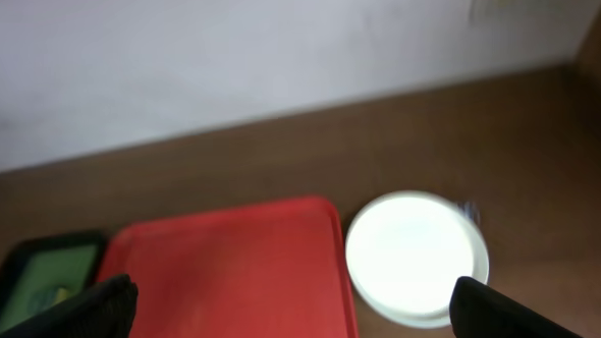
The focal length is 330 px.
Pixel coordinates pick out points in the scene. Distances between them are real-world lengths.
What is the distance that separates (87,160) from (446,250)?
792mm

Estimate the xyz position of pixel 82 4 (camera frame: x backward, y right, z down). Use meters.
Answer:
(-0.543, -0.368, -0.277)

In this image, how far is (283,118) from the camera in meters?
0.74

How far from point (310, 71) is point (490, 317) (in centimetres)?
64.8

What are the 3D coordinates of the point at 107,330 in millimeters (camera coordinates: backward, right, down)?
(-80, -48, 40)

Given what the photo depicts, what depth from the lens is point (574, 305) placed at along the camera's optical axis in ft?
1.33

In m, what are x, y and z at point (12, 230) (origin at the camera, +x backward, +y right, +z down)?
(-0.668, -0.603, 0.129)

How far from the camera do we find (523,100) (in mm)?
641

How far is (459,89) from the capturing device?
69.2cm

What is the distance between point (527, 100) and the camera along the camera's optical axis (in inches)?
25.13

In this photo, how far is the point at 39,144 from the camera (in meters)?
0.76

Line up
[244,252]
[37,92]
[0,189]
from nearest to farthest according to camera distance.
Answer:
[244,252] < [37,92] < [0,189]

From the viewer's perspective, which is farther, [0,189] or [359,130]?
[0,189]

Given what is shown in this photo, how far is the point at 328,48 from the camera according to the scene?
64.5 cm

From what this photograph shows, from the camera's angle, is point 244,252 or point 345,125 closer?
point 244,252

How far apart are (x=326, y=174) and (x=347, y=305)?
0.24 metres

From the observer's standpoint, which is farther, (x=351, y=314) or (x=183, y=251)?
(x=183, y=251)

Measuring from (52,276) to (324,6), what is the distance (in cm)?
68.1

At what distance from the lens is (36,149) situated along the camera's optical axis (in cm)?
77.2

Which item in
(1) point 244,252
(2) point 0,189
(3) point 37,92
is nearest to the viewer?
(1) point 244,252

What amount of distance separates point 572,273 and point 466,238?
12.8 cm

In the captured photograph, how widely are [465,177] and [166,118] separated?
618 millimetres

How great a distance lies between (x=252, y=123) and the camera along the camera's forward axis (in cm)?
74.5
